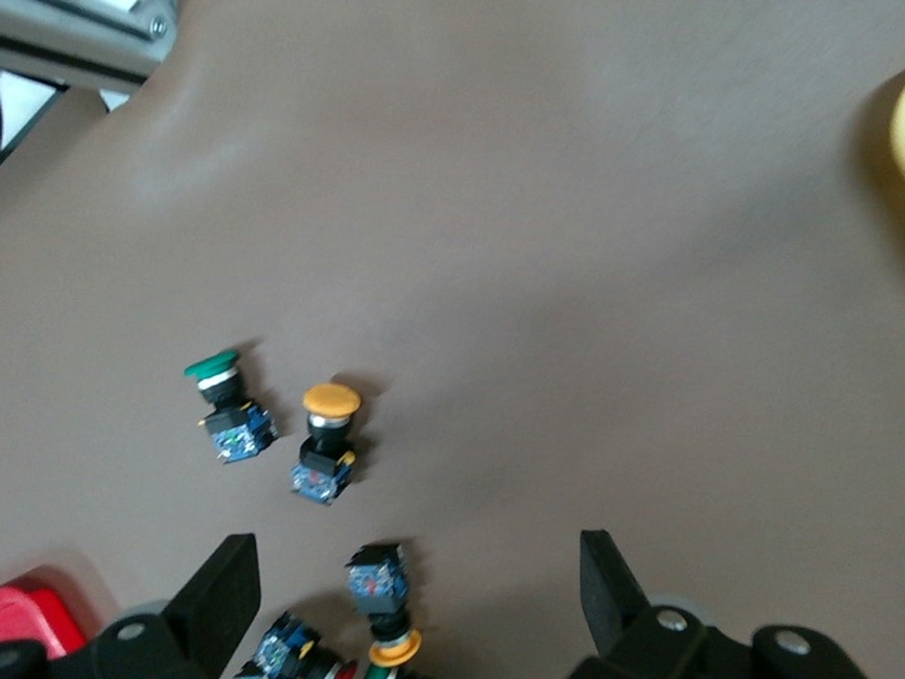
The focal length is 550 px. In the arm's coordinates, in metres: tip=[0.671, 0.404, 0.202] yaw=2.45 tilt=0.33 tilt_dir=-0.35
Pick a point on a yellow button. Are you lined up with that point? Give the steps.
Yellow button: at (334, 402)
Spot straight below the gripper: (532, 366)
Offset right in the image: about -0.129 m
Offset up in the image: about -0.026 m
Image right, in the arm's axes = (cos(yaw), sin(yaw)) = (cos(2.45), sin(2.45)) = (-0.770, 0.638)
Image up, in the arm's axes = (-sin(yaw), cos(yaw)) = (-0.638, -0.770)
Move = offset right * image right + offset up * image up = -0.129 * (-0.770, 0.638) + (-0.026) * (-0.638, -0.770) = (0.116, -0.062) m
Goal = tip + move = (0.671, 0.404) + (0.116, -0.062) = (0.787, 0.342) m
Distance to move = sqrt(0.116^2 + (-0.062)^2) = 0.132 m
Lined up (within 0.02 m)? 0.132 >= 0.02, so no
